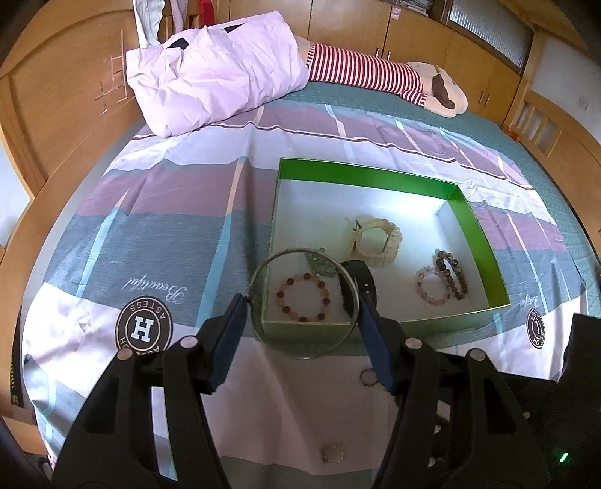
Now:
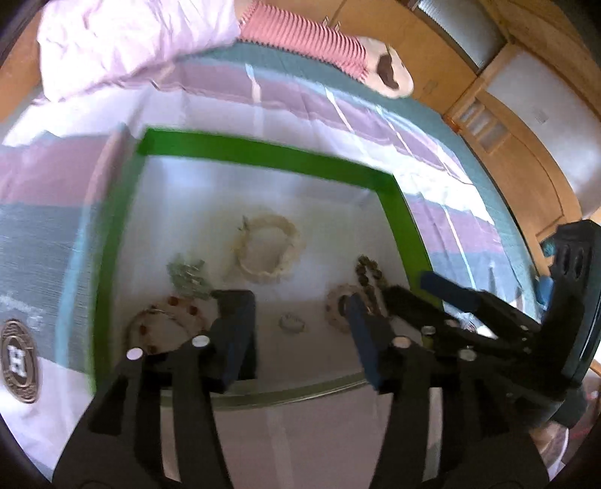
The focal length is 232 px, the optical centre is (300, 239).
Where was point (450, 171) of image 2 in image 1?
[511, 179]
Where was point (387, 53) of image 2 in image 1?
[438, 74]
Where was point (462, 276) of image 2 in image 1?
[526, 269]
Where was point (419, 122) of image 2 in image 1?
[479, 136]
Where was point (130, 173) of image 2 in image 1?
[277, 187]
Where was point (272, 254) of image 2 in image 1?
[376, 246]
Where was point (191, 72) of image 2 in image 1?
[282, 114]
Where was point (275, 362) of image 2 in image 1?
hidden
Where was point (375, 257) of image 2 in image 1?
[451, 250]
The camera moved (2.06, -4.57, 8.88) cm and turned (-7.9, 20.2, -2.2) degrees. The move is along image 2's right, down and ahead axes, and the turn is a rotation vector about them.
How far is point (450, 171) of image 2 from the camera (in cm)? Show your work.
In image 1: (511, 179)
Lens distortion: too large to triangulate
Depth by eye ≈ 61.2 cm
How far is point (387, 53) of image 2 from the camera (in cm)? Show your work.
In image 1: (438, 74)
Lens distortion: too large to triangulate
Depth by eye ≈ 68.4 cm
